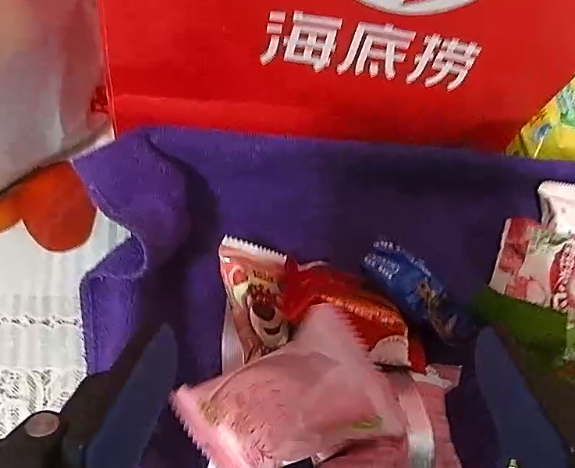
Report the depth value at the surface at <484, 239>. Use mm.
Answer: 257mm
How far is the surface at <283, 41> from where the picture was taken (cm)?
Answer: 18.2cm
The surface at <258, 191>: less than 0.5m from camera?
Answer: Yes
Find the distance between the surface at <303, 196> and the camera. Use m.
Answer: 0.243m
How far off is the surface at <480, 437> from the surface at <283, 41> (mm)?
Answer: 202mm
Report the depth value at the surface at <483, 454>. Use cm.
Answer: 20.2cm
